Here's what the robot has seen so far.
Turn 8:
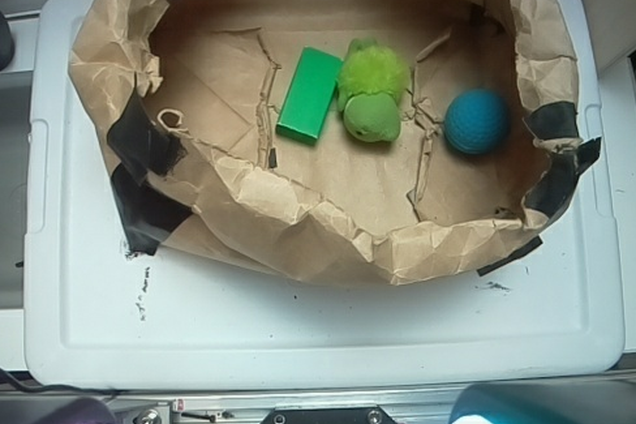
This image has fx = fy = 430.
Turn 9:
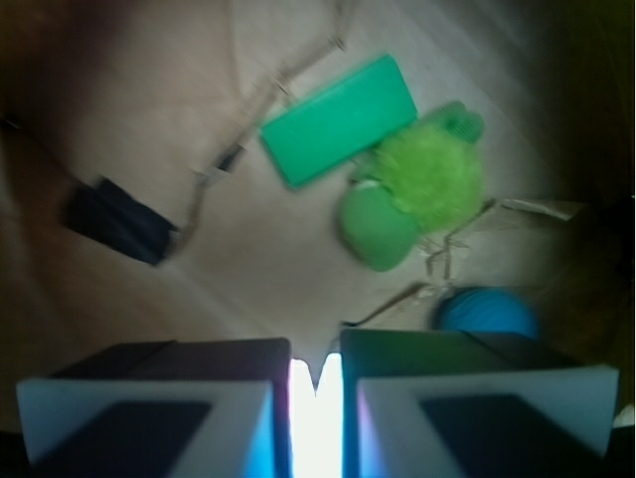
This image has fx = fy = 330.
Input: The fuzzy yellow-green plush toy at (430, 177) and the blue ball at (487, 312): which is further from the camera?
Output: blue ball
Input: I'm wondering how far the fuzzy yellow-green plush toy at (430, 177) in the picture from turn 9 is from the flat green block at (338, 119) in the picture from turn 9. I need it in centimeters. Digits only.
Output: 4.3
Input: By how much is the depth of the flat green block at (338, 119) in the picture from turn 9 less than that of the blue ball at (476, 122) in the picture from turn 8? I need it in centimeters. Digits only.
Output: 13.3
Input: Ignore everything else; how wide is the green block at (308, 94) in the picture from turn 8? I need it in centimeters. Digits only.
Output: 2.9
